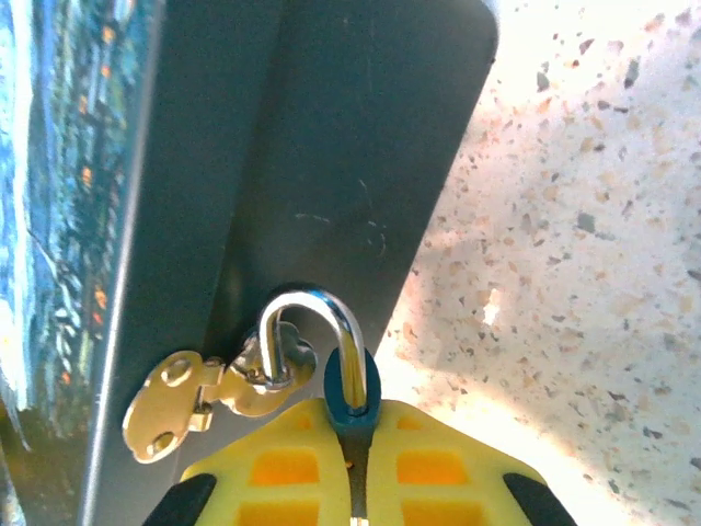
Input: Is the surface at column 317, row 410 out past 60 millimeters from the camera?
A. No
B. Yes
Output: B. Yes
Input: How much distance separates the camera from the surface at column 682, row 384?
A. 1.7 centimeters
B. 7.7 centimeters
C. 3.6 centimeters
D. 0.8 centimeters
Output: B. 7.7 centimeters
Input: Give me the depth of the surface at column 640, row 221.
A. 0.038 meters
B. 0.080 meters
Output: B. 0.080 meters
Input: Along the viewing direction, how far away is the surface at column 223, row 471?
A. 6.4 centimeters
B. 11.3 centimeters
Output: A. 6.4 centimeters
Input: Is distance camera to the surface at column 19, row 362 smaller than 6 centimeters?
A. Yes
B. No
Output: B. No
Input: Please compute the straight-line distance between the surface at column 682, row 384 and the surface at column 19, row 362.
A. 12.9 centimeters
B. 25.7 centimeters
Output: A. 12.9 centimeters
